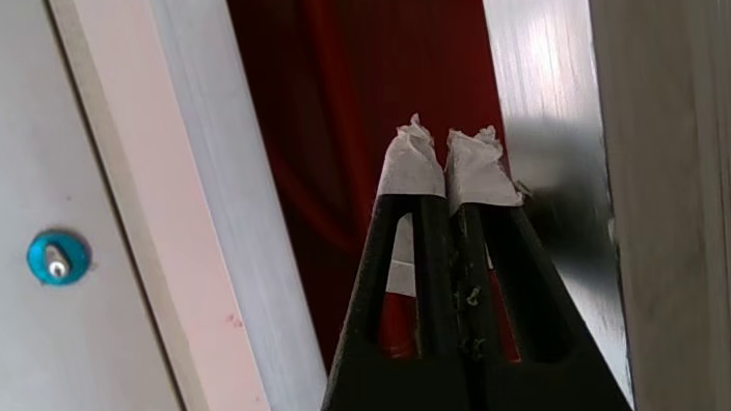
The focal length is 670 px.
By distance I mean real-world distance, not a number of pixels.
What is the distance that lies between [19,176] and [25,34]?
11.6 centimetres

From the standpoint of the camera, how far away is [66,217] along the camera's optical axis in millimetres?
582

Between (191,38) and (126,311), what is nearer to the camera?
(191,38)

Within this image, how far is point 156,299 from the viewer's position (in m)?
0.594

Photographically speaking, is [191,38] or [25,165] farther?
[25,165]

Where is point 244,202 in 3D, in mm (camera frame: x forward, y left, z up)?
(367, 64, 2)

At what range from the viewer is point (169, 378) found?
631 millimetres

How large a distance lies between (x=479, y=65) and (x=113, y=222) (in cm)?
33.4

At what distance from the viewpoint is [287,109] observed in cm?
47.3

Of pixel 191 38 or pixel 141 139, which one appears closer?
pixel 191 38

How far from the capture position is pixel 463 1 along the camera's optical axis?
51.5 cm

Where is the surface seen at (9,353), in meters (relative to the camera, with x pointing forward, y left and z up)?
(0.608, 0.311, -0.129)

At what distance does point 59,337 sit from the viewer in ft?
2.000

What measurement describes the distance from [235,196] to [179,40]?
0.085 m

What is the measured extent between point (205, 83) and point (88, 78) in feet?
0.815

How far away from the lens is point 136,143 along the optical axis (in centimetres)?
54.2

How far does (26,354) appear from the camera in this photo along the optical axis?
0.610 m

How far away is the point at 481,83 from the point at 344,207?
0.488 feet

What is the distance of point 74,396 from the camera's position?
2.054ft

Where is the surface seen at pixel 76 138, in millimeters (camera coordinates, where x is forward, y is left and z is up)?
(567, 238, 56)

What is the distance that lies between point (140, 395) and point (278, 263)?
1.091 feet
